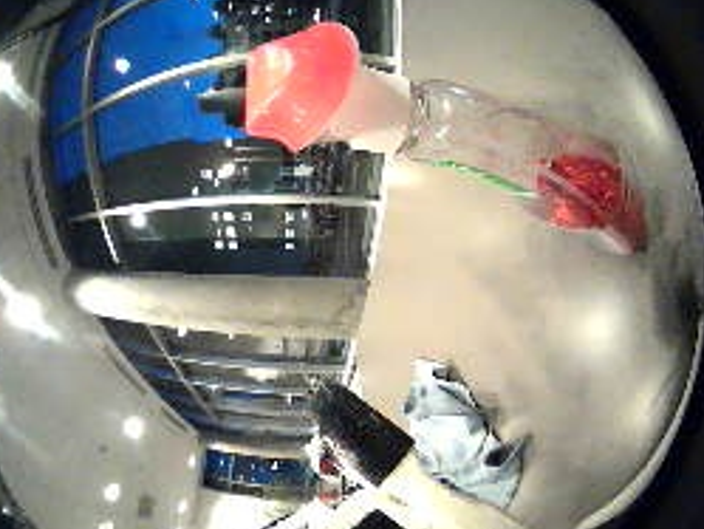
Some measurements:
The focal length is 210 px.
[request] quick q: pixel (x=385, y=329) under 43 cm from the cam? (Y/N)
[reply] N
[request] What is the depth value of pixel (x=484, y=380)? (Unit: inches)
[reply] About 10.4 in from the camera.
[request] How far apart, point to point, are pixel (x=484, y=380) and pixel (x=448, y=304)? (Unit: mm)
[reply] Approximately 157 mm.
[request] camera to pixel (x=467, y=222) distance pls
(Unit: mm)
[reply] I'd say 345 mm.
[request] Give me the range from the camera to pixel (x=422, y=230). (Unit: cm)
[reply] I'd say 51.1 cm.
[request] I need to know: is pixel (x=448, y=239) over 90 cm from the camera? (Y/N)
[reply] N
